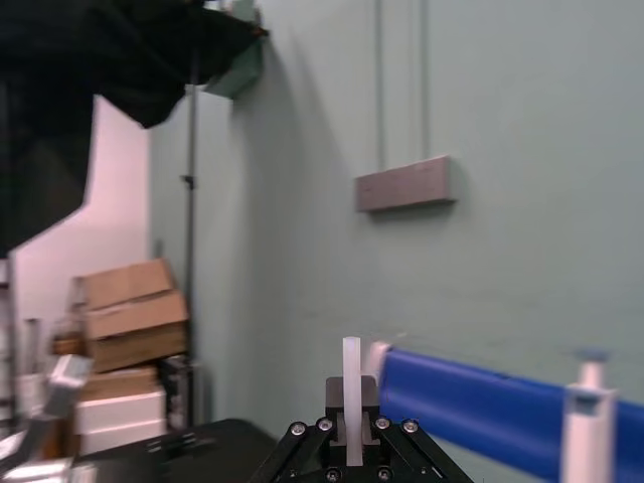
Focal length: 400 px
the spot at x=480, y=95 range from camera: 757 mm
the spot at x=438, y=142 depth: 832 mm
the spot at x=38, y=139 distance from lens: 1147 mm
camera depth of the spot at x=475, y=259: 762 mm
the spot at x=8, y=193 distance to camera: 1077 mm
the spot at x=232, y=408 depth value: 1560 mm
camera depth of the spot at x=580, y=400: 259 mm
